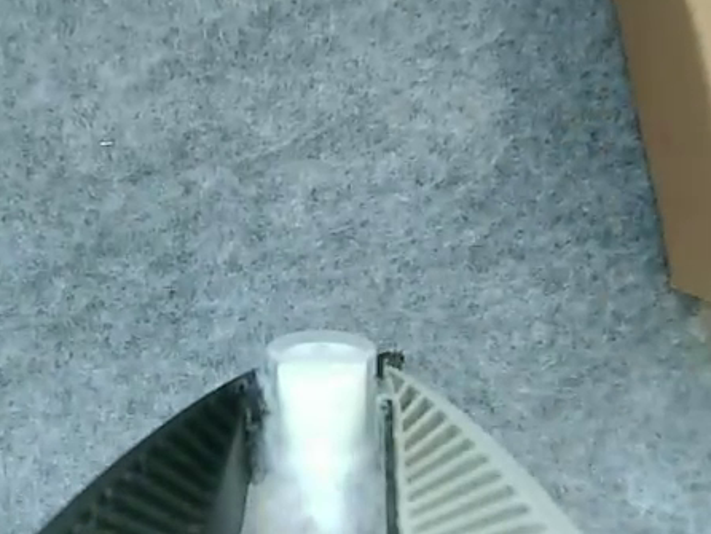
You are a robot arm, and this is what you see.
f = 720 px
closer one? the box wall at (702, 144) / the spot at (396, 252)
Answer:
the box wall at (702, 144)
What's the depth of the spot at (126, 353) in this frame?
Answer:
0.182 m
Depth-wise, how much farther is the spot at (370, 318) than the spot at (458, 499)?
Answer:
0.078 m
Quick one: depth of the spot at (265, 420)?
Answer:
0.128 m
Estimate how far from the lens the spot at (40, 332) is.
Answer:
0.183 m
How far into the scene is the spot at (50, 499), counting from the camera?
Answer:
0.188 m
